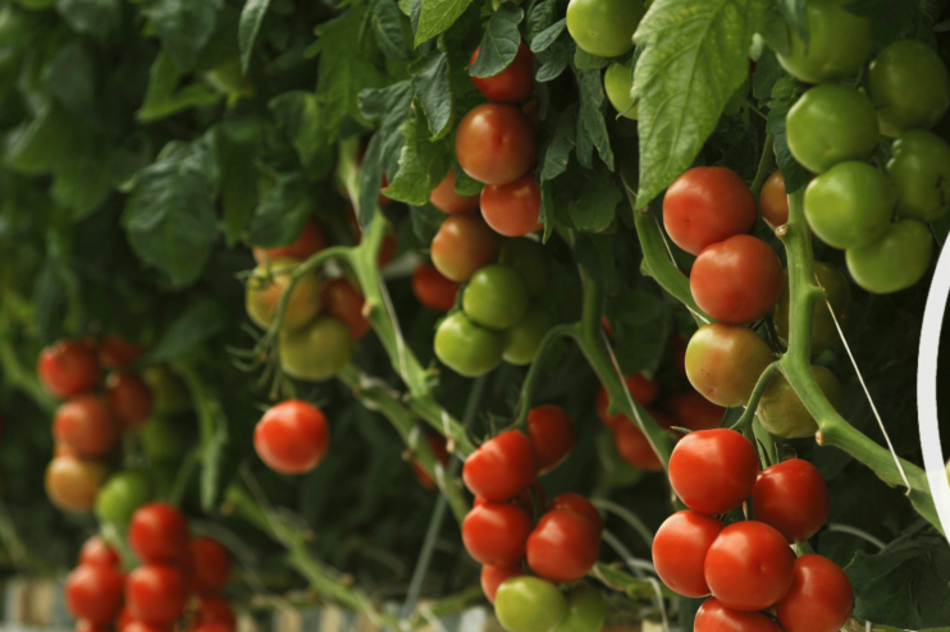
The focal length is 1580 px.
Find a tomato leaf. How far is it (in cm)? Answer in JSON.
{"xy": [174, 210], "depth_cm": 154.6}
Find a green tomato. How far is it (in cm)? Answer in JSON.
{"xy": [831, 127], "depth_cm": 96.2}
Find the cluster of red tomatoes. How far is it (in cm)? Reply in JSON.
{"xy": [482, 228], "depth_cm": 134.6}
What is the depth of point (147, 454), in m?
1.997
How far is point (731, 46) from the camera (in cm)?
99.0
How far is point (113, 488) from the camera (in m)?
1.925
